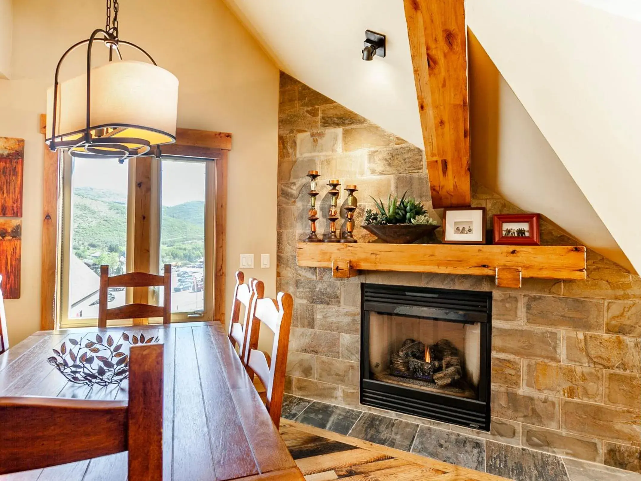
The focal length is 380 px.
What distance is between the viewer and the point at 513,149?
6.72ft

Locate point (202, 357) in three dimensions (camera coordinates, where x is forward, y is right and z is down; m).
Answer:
(1.58, -0.49, 0.49)

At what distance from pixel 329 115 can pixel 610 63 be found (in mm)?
1811

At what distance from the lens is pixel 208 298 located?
9.26ft

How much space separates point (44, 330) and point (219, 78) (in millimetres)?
2053

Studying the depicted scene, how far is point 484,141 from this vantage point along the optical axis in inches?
86.3

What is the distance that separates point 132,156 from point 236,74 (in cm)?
156

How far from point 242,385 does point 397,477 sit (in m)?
1.21

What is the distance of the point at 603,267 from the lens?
84.3 inches

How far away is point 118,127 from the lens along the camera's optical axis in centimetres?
125

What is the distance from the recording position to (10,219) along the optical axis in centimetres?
236

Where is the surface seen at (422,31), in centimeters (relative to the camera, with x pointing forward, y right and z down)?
(155, 41, -84)

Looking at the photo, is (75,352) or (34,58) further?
(34,58)

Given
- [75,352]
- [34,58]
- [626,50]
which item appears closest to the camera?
[626,50]

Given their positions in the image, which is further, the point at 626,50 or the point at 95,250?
the point at 95,250

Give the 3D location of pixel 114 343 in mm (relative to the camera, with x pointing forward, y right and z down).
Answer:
(1797, -990, 493)

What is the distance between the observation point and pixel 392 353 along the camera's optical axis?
279 centimetres

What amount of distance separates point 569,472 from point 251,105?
3031 mm

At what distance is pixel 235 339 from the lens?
194 cm

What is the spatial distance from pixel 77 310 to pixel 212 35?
7.19 ft

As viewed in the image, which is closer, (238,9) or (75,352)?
(75,352)

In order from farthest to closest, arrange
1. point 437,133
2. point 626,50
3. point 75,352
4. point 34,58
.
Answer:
point 34,58, point 437,133, point 75,352, point 626,50

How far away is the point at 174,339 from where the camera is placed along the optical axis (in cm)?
184
